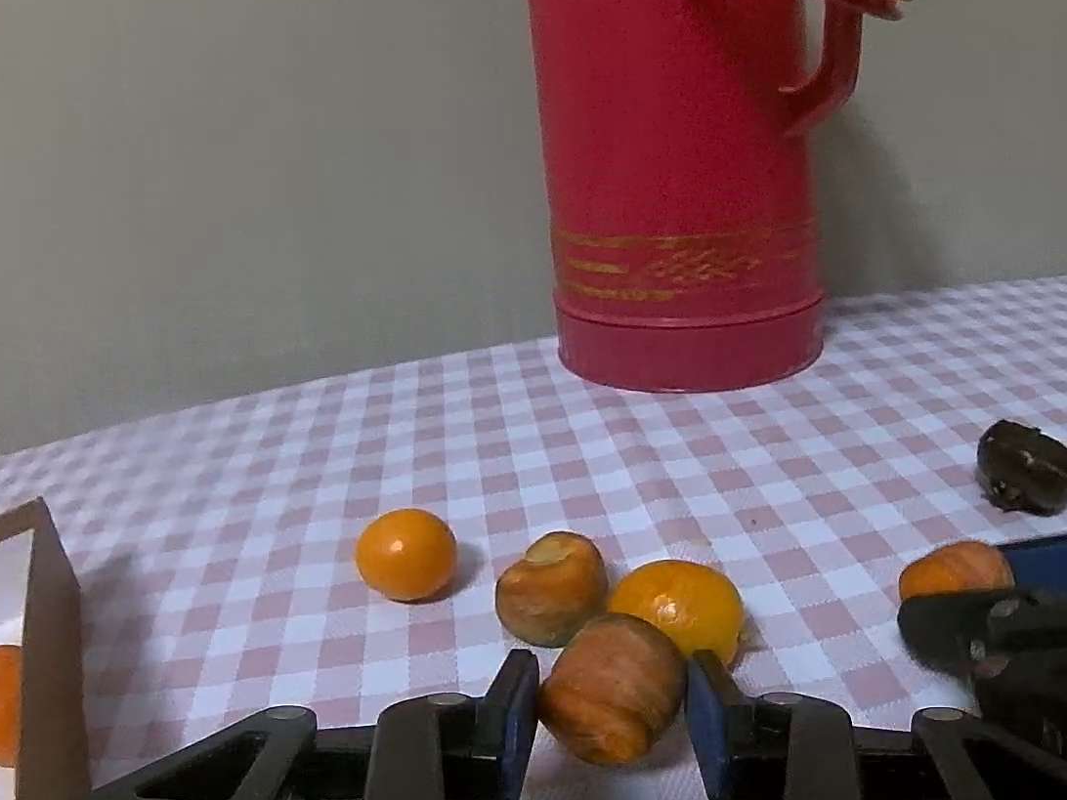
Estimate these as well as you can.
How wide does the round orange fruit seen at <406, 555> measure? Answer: 4 centimeters
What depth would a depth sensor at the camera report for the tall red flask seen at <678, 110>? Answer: 30 centimeters
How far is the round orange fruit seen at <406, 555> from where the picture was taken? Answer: 23 centimeters
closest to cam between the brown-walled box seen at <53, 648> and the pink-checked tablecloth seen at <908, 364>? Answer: The brown-walled box
